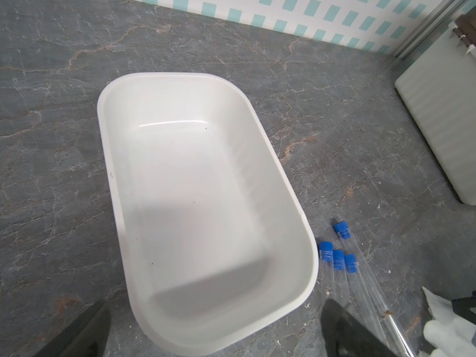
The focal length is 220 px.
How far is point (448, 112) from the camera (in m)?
0.422
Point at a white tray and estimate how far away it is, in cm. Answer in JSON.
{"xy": [218, 249], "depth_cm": 23.5}
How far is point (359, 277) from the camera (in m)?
0.273
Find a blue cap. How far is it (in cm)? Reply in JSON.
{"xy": [342, 229], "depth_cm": 28.7}
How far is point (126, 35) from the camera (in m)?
0.339
